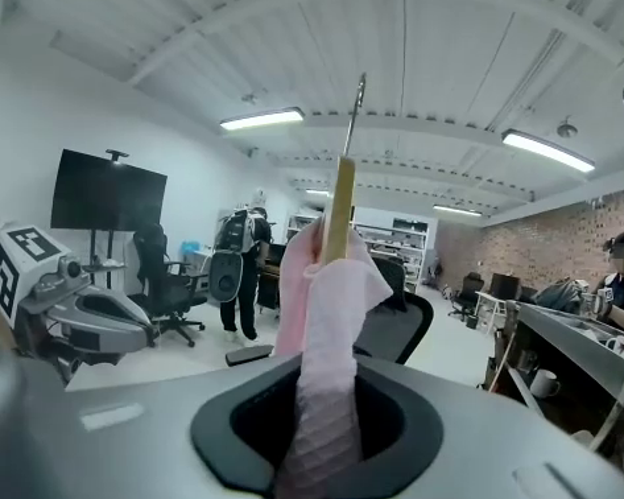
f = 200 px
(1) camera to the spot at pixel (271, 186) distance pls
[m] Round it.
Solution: About 4.8 m.
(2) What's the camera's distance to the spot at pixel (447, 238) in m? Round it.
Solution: About 4.3 m.
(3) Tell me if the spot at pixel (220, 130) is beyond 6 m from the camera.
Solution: No.
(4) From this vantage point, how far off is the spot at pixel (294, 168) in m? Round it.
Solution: About 4.3 m.
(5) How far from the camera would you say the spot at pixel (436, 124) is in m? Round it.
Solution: About 1.9 m.
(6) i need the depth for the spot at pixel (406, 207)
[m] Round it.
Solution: About 4.4 m.
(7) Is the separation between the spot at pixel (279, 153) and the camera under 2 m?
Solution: No.
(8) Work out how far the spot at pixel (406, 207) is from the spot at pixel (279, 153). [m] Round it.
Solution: About 3.2 m.
